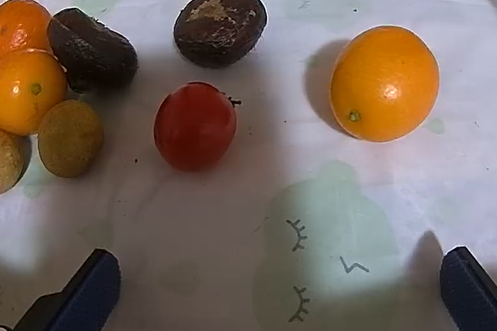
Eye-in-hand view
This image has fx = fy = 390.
**Question:** How much jaw opening does the orange at pixel (385, 80) require in cm? Reply in plain English.
**Answer:** I'd estimate 3.6 centimeters.

**Question:** Tell me the distance from the viewpoint to the orange at pixel (385, 80). Use cm. Reply in plain English.
**Answer:** Looks like 11.7 centimeters.

